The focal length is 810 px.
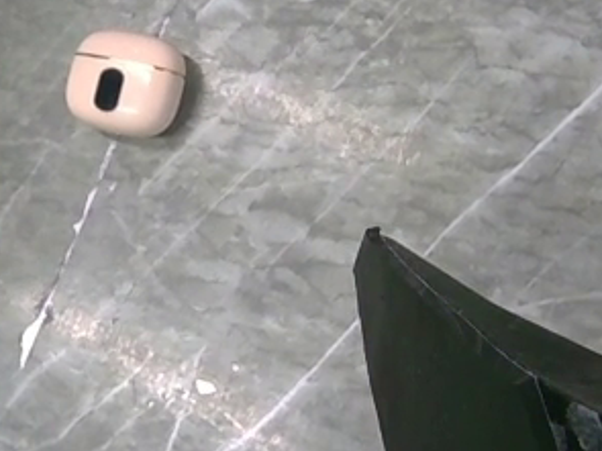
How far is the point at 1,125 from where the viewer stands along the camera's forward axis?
0.373 meters

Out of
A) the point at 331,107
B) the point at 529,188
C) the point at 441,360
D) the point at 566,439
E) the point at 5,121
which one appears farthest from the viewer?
the point at 5,121

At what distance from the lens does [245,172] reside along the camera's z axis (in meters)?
0.341

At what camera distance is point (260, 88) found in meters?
0.343

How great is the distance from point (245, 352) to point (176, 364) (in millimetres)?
31

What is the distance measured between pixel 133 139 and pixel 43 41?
0.236 ft

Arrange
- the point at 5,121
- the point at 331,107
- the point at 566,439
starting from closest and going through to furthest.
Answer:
1. the point at 566,439
2. the point at 331,107
3. the point at 5,121

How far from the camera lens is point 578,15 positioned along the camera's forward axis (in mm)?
315

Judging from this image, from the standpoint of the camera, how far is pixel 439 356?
10.6 centimetres

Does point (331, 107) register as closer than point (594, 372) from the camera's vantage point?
No

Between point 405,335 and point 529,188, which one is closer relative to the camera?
point 405,335

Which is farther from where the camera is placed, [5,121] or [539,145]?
[5,121]

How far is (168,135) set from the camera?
351 millimetres

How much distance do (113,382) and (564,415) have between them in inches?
11.65

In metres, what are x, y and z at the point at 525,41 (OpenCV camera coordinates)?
(0.085, -0.071, 0.319)

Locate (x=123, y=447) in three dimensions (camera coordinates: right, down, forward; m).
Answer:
(-0.076, 0.095, 0.344)

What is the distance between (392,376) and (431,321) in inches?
0.92

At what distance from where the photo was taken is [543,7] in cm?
31.8

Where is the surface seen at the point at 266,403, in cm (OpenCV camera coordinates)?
(-1.5, 7.1, 33.1)

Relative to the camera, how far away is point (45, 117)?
1.206 ft

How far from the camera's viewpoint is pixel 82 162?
0.361m

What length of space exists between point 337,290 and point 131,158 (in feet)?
0.357

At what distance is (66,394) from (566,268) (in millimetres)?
212
